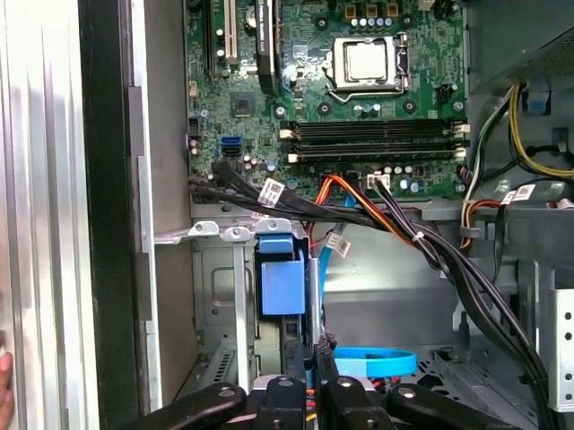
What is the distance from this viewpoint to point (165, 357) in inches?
9.22

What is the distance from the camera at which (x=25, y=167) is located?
329 millimetres

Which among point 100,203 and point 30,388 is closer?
point 100,203

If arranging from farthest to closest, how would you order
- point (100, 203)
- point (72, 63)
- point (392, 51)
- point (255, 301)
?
1. point (72, 63)
2. point (392, 51)
3. point (255, 301)
4. point (100, 203)

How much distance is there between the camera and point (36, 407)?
0.34 m

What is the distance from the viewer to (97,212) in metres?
0.16

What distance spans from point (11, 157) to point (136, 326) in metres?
0.28

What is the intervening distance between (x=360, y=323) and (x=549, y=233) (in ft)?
0.58

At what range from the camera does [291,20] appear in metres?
0.31

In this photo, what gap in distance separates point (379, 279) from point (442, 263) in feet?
0.29

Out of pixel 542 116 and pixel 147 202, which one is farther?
pixel 542 116

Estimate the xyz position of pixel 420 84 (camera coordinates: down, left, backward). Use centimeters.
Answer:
(-11.9, -11.8, -31.2)

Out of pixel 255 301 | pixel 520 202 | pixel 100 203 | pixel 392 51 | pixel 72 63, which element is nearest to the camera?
pixel 100 203

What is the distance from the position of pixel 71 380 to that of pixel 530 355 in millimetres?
382

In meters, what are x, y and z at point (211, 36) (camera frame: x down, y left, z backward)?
(-0.160, 0.066, -0.308)

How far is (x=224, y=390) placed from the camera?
106 mm

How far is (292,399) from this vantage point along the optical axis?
0.10m

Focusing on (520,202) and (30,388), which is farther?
(30,388)

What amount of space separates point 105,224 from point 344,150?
0.671 feet

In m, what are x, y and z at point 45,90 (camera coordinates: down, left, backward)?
(-0.120, 0.226, -0.327)

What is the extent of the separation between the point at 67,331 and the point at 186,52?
0.28 metres

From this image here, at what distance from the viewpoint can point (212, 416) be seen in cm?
9.6

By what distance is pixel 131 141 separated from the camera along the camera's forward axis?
0.16 metres
